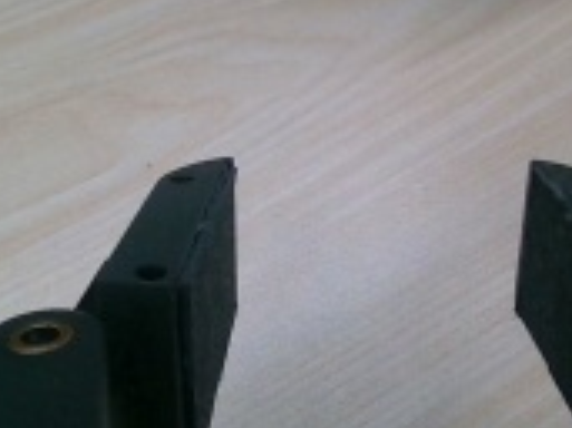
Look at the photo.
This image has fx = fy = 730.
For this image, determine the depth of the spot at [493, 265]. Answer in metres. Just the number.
0.164
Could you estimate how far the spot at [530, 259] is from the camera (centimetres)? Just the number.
10.7
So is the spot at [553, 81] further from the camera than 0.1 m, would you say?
yes
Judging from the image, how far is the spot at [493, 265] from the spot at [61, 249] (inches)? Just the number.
3.9
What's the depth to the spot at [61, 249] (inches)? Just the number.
6.8
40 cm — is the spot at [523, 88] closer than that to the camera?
yes
